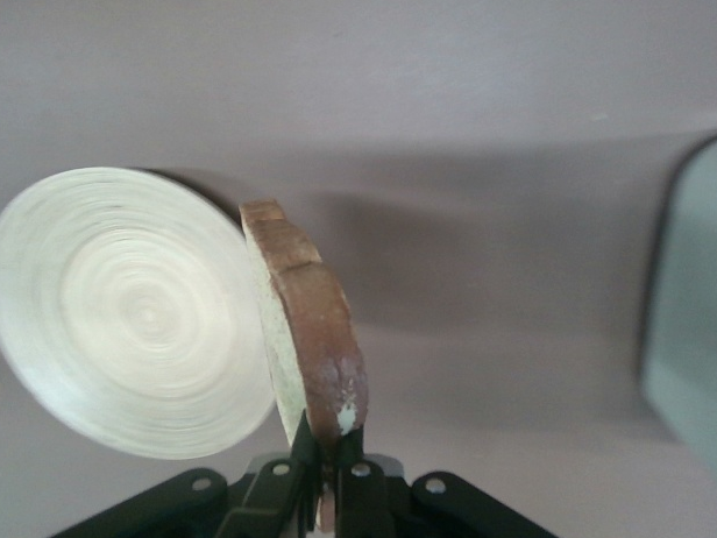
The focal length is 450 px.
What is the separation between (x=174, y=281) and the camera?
43.7 cm

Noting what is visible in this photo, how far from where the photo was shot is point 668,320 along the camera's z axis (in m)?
0.351

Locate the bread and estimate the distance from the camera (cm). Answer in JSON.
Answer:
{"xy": [309, 330], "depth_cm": 13.5}

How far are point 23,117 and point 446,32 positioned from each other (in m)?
0.385

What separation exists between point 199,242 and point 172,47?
0.165 meters

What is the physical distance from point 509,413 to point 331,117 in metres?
0.327

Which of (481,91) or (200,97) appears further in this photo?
(200,97)

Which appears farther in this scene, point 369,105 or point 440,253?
point 440,253

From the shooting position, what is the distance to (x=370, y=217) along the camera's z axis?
398 millimetres

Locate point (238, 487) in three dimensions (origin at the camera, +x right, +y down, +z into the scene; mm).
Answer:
(-32, 58, 118)

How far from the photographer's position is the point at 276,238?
163mm

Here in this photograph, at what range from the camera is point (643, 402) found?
41.8 cm

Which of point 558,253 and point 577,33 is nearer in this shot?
point 577,33

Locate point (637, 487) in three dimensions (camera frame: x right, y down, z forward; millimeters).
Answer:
(284, 223, 449)

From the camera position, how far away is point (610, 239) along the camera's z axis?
374mm

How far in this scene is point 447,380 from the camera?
0.439 meters

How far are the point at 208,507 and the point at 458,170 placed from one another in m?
0.325

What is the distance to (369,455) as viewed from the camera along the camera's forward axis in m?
0.137
